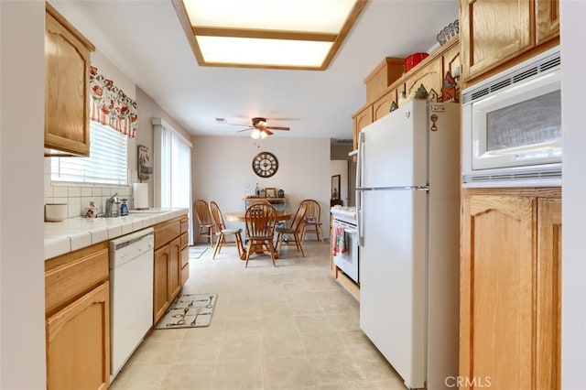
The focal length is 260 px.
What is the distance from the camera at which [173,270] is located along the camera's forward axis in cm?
243

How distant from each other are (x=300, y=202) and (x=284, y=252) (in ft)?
4.63

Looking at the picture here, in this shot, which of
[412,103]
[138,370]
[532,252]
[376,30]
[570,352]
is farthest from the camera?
[376,30]

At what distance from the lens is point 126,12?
5.66ft

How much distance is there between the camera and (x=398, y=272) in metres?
1.45

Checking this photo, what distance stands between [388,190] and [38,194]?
1476mm

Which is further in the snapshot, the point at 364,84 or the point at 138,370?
the point at 364,84

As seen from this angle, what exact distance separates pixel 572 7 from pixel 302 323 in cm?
223

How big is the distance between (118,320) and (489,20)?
2195 millimetres

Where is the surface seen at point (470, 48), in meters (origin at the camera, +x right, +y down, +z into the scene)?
(0.72, -0.60, 1.07)

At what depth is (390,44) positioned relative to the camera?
212cm

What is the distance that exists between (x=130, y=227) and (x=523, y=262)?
186 centimetres

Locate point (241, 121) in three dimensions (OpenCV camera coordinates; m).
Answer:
(-0.88, -1.25, 4.50)

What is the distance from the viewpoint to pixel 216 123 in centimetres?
463

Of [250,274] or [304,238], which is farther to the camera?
[304,238]

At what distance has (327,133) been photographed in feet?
18.1

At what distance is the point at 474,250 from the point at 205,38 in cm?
235

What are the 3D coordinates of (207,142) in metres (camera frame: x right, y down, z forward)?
(-1.84, -1.13, 5.68)

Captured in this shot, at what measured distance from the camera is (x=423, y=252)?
1.35 meters

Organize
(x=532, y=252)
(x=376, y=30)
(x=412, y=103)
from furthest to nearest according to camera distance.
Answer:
(x=376, y=30) → (x=412, y=103) → (x=532, y=252)

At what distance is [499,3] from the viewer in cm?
93

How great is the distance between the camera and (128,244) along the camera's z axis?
1527 mm

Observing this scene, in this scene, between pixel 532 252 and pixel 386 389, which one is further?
pixel 386 389
